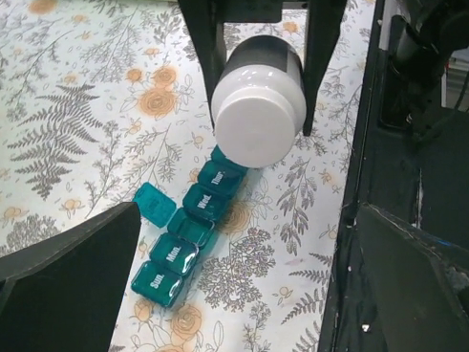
the bottle est. width = 4.8 cm.
range to the bottle = 17.1 cm.
